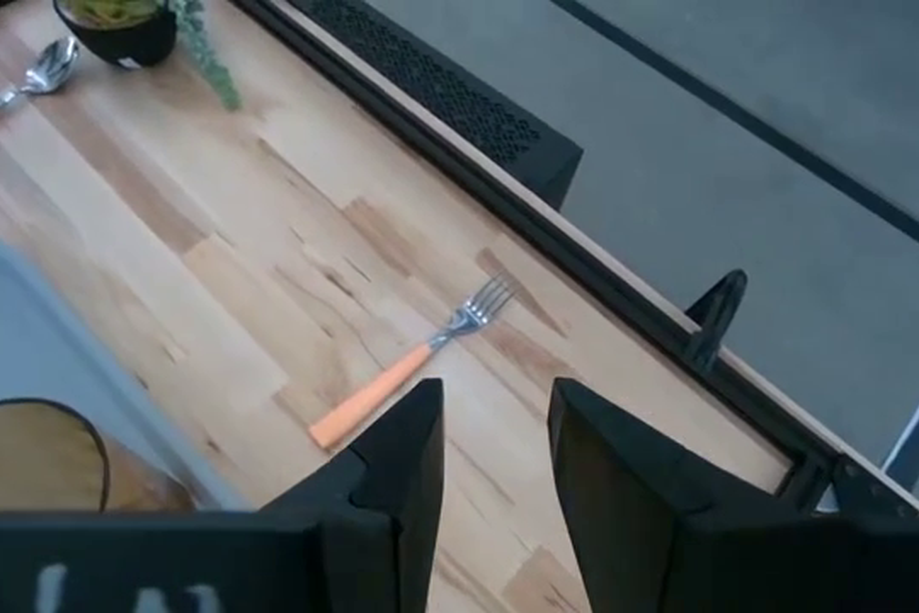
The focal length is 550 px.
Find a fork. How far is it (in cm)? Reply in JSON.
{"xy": [479, 309], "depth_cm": 46.4}
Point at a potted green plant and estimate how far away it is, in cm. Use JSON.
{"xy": [126, 31], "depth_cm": 50.5}
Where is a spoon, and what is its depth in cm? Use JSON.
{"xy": [48, 75], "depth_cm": 53.1}
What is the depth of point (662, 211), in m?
1.582
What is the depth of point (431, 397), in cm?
9.5
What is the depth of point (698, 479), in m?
0.065
